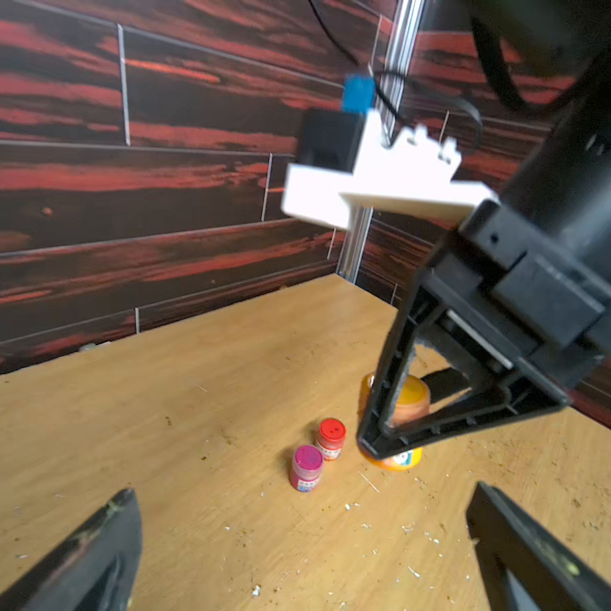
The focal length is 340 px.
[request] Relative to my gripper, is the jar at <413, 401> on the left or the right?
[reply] right
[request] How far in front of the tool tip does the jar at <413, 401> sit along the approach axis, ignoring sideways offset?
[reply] roughly 0.062m
